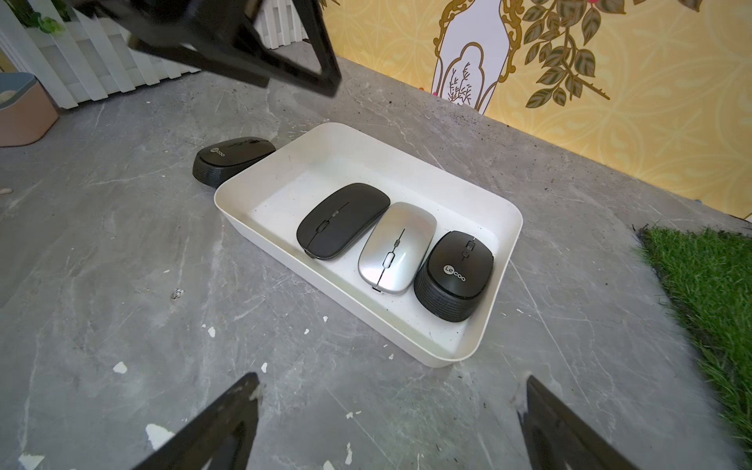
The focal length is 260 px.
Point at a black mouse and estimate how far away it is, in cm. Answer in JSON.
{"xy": [346, 214], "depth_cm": 28.5}
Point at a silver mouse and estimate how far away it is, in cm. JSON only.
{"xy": [395, 248], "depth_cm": 26.0}
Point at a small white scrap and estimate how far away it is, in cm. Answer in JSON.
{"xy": [158, 434], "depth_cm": 17.2}
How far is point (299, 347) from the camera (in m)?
0.213
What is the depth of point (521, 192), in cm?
38.0
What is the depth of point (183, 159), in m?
0.341
